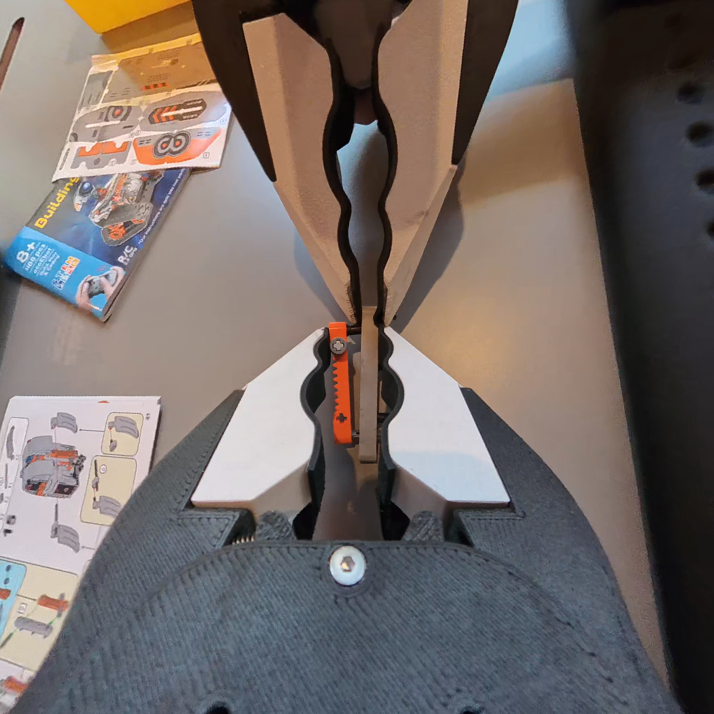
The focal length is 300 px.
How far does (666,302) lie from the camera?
11.3 centimetres

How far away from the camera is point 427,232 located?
4.46 inches

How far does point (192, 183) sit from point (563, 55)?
9.44 inches

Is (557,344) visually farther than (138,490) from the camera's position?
Yes

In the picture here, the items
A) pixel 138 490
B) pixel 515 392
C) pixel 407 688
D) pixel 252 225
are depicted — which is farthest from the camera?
pixel 252 225

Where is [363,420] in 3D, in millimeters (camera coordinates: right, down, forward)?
(3, 28, 130)

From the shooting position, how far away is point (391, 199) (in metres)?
0.106

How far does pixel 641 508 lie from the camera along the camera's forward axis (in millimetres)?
116

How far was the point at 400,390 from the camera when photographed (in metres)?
0.094

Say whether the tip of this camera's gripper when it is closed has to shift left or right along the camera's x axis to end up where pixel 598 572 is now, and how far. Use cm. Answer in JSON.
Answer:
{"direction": "right", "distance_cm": 4.3}

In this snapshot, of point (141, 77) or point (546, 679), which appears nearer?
point (546, 679)

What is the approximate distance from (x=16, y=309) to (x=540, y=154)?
0.367 metres

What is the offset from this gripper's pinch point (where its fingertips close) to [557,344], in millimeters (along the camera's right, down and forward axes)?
(91, 9, -17)

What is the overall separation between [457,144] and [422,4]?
3.5cm

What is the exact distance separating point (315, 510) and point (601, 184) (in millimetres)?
203

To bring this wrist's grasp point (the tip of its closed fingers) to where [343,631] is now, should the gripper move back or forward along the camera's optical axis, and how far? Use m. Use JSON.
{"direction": "back", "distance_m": 0.110}

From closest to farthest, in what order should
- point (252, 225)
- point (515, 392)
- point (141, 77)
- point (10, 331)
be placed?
1. point (515, 392)
2. point (252, 225)
3. point (10, 331)
4. point (141, 77)

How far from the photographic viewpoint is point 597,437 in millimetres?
124

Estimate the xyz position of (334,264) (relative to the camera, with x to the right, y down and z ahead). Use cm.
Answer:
(-0.9, -3.6, 11.8)

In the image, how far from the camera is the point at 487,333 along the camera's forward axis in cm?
14.4

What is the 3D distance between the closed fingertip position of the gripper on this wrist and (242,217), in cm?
11.4

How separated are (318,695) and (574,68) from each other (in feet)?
0.865

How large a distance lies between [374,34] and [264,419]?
134mm

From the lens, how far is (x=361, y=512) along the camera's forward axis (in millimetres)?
139

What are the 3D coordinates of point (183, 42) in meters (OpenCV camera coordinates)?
(-0.144, -0.261, 0.249)

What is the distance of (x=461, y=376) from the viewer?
0.142m

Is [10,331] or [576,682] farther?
[10,331]
